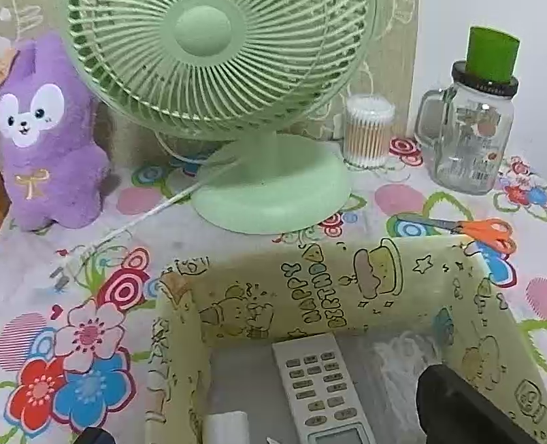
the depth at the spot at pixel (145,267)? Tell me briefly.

It's roughly 38.5 cm from the lens.

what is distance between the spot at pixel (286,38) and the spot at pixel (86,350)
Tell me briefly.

Best guess: 28.3 cm.

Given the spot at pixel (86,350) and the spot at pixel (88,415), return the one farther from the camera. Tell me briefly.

That's the spot at pixel (86,350).

